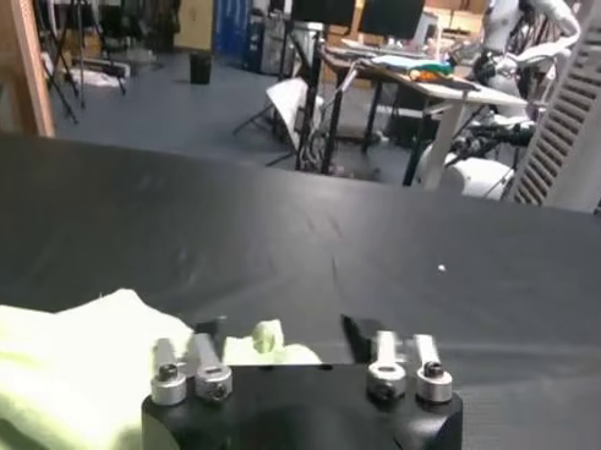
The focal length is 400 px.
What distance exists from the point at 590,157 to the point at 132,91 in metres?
4.150

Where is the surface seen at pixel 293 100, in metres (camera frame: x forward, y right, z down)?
(3.238, -0.067, -0.991)

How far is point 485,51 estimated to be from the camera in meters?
2.440

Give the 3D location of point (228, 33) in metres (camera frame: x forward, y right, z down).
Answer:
(6.936, -1.267, -3.323)

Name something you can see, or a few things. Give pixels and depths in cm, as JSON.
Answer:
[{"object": "shirt", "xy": [9, 366], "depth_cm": 20.0}]

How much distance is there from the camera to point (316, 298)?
1.060 feet

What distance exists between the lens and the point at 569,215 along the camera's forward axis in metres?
0.563

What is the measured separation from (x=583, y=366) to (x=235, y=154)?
2765 mm

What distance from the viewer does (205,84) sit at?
191.05 inches

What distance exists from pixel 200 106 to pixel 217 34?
367.8 centimetres

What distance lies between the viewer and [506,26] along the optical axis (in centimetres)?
235.7

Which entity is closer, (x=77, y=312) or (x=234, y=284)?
(x=77, y=312)

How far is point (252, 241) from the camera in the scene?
0.382m

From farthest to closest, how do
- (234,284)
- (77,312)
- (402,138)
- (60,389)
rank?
(402,138) → (234,284) → (77,312) → (60,389)

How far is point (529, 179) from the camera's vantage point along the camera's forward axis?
4.090ft

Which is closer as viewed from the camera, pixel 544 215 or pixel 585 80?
pixel 544 215

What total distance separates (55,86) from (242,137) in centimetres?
162.9

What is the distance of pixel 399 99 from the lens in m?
3.778
